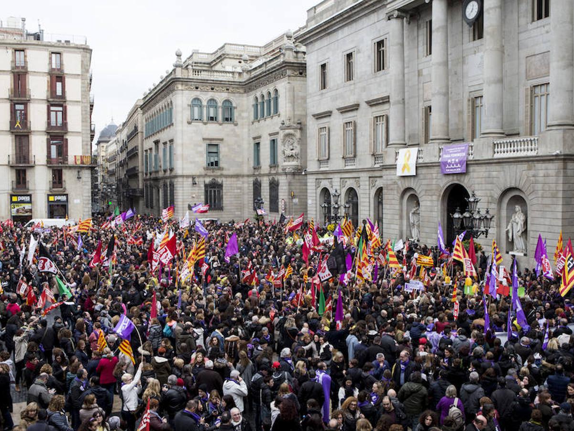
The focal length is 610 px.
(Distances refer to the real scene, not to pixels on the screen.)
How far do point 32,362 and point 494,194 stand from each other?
21.8 meters

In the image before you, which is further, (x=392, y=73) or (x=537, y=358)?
(x=392, y=73)

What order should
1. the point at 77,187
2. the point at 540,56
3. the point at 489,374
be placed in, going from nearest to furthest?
1. the point at 489,374
2. the point at 540,56
3. the point at 77,187

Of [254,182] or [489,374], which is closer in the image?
[489,374]

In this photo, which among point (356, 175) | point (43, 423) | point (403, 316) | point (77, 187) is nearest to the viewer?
point (43, 423)

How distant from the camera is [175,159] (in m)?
58.0

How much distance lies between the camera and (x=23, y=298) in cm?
1874

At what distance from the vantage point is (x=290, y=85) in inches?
1986

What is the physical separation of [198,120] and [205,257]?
3390 cm

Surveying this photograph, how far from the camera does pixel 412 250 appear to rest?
30.0 metres

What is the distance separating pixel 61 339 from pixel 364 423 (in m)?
7.29

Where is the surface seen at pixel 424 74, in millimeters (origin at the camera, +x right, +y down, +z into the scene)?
(7734, -7921, 34472)

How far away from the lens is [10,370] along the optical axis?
12.2m

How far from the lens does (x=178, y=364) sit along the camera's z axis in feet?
36.2

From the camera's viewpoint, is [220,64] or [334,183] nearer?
[334,183]

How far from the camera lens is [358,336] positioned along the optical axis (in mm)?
12848

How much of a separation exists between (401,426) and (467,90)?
2648cm

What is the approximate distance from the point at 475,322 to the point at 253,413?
5351 mm

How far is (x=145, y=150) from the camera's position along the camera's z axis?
2963 inches

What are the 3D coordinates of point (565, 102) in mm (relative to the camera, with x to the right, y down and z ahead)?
(11522, -4686, 25348)

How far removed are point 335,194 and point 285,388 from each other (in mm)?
30427

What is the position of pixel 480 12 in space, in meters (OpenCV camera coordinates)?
(9.55, -9.99, 30.15)

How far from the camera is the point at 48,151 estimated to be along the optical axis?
55984 millimetres
